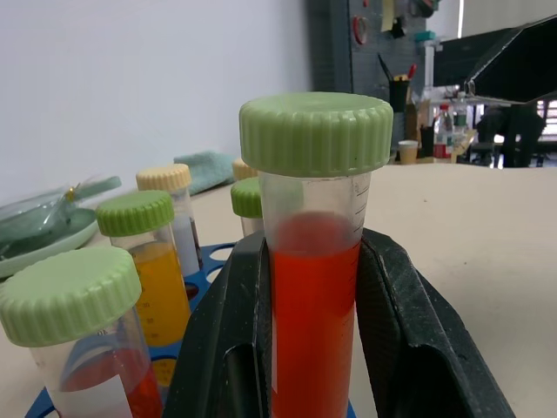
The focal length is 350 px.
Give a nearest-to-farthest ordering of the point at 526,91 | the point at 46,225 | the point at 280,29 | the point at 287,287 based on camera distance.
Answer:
the point at 287,287
the point at 526,91
the point at 46,225
the point at 280,29

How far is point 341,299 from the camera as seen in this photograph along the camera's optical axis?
8.4cm

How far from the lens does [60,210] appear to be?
16.84 inches

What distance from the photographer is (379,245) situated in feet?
0.266

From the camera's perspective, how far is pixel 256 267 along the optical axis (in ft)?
0.250

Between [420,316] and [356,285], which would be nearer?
[420,316]

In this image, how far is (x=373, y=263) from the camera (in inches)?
2.99

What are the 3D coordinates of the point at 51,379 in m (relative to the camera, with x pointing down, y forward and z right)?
(0.048, 0.099, -0.065)

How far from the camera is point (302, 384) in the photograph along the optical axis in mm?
93

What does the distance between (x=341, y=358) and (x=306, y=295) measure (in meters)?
0.024

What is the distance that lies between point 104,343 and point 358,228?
0.078 meters

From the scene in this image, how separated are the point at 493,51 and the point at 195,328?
151 mm

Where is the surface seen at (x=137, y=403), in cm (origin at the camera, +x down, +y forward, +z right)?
(6.1, 10.9, -4.5)

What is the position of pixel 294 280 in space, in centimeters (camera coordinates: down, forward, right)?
(1.6, 8.2, 0.4)

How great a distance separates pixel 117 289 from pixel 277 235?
50mm

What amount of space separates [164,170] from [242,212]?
8.8 centimetres

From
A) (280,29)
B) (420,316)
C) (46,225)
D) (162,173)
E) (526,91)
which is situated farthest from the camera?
(280,29)

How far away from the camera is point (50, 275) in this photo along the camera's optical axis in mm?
98

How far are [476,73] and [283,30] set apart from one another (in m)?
0.983

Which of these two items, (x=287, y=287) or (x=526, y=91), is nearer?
(x=287, y=287)

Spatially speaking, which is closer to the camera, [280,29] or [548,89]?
[548,89]

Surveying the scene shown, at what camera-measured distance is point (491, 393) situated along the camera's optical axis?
0.052 m

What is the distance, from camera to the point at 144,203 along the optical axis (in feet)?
0.525
